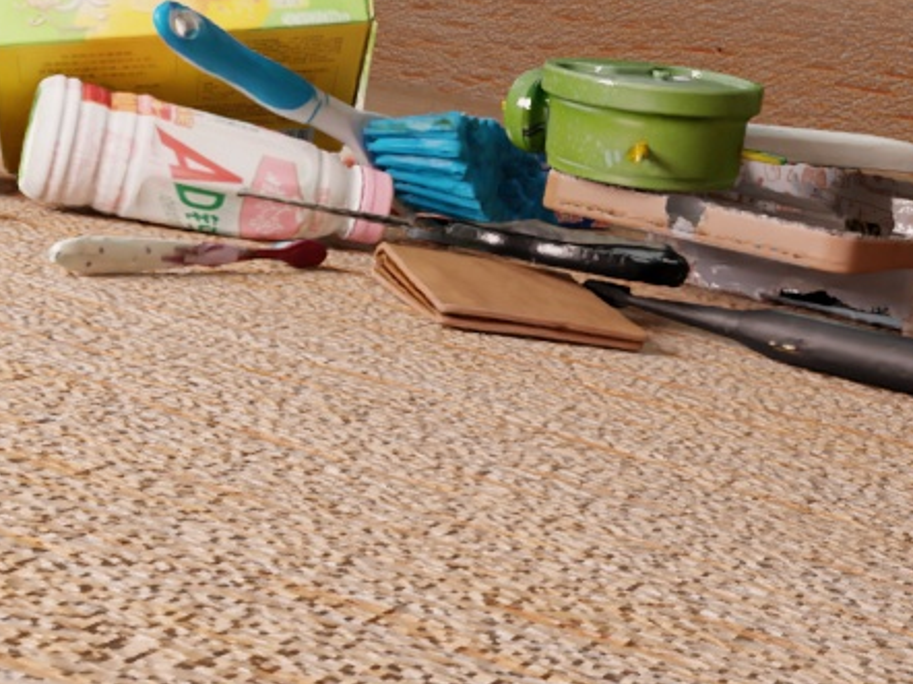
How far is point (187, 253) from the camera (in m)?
0.872
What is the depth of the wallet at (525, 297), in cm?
88.4
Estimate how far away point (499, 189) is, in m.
1.282
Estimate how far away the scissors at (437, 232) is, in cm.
92.9
